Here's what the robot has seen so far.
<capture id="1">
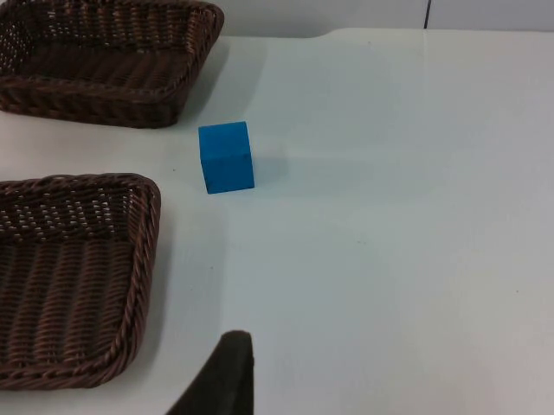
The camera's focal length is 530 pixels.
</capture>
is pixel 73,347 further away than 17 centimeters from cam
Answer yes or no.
Yes
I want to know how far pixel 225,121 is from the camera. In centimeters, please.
~61.1 centimeters
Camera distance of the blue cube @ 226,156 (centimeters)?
~50.0 centimeters
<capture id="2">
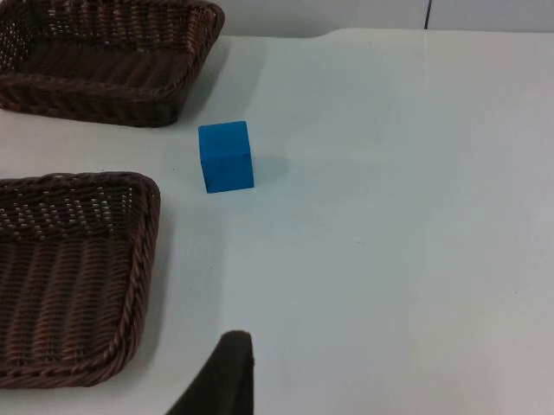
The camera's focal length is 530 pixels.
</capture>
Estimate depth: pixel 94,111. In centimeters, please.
~59.2 centimeters
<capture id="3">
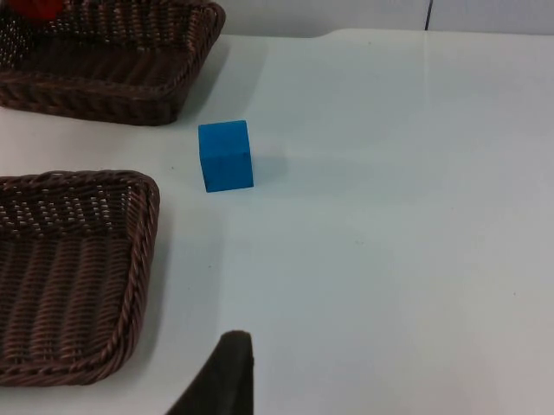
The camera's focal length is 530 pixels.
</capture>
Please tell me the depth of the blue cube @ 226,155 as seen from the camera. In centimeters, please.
~50.0 centimeters
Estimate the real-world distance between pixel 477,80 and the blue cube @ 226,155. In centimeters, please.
~33.8 centimeters
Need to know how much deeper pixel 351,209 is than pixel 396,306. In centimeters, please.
~7.2 centimeters
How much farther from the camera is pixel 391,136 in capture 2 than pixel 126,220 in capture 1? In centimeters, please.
10.1 centimeters
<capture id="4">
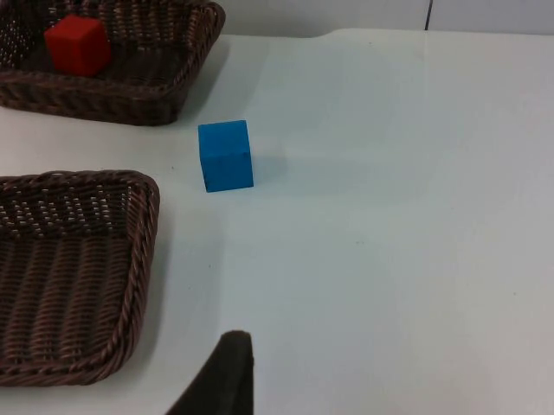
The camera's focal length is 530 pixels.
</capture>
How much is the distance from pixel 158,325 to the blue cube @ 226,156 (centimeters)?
~16.9 centimeters
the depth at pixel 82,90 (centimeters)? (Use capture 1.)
~55.1 centimeters
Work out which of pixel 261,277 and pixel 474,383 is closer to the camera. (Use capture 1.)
Pixel 474,383
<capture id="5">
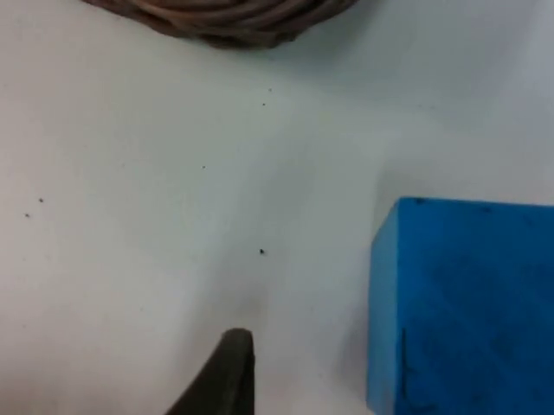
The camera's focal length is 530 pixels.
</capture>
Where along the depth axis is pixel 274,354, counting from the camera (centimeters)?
~15.7 centimeters
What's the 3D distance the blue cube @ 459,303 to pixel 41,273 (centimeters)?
~12.5 centimeters
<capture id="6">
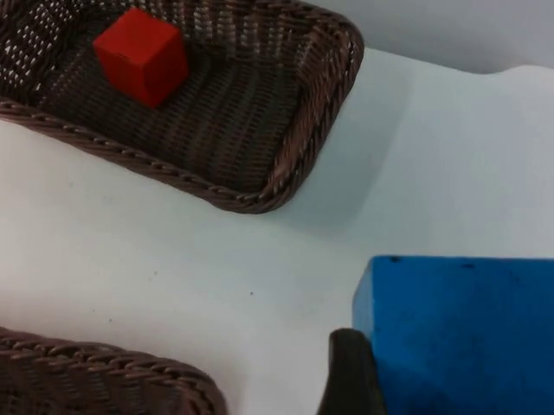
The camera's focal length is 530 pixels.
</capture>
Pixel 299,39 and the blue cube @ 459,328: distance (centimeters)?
~38.0 centimeters
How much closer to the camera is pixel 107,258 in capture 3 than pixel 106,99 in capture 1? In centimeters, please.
8.3 centimeters
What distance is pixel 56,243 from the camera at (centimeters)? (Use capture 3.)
~48.5 centimeters
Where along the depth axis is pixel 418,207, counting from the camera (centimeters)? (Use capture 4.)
~51.1 centimeters
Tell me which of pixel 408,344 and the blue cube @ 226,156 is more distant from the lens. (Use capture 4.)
The blue cube @ 226,156
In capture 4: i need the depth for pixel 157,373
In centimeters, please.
~41.1 centimeters
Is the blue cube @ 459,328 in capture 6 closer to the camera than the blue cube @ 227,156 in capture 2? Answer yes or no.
Yes
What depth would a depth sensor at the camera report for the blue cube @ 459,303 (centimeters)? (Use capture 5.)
~11.1 centimeters
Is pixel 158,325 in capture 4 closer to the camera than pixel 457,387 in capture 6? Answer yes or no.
No
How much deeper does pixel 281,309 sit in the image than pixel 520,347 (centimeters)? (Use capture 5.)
~5.3 centimeters
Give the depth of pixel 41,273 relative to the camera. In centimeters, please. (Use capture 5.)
~16.7 centimeters
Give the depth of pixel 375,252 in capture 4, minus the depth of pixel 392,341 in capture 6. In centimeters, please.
37.7 centimeters
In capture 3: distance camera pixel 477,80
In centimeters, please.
~63.9 centimeters
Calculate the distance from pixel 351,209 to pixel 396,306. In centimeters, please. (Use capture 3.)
~11.3 centimeters
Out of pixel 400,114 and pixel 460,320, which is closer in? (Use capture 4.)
Pixel 460,320
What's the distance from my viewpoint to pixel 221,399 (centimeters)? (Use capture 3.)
~8.2 centimeters
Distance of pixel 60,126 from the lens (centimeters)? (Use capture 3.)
~61.2 centimeters
